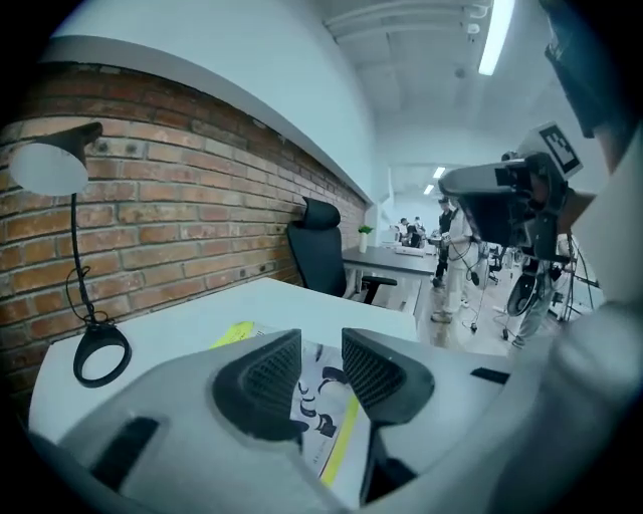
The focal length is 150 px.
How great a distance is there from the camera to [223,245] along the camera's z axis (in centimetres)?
49.7

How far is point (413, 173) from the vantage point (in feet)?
11.617

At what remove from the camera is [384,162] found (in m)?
2.107

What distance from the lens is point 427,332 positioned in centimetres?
129.6

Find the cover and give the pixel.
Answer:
(319, 397)

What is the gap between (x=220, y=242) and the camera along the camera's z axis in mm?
485

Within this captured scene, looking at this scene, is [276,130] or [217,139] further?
[276,130]

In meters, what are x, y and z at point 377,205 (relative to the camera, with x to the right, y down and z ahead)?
(0.908, -0.816, 2.283)

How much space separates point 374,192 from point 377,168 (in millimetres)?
430

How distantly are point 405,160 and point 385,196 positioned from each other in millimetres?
669

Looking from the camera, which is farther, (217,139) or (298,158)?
(298,158)

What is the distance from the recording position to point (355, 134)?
118.7 centimetres

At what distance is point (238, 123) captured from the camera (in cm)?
43.9

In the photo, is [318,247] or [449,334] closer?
[318,247]

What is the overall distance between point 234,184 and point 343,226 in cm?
118.2

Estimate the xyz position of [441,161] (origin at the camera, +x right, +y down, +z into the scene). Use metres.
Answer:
(1.807, -1.423, 1.684)

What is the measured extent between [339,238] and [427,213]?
4345 millimetres

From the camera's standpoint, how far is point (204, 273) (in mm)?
441
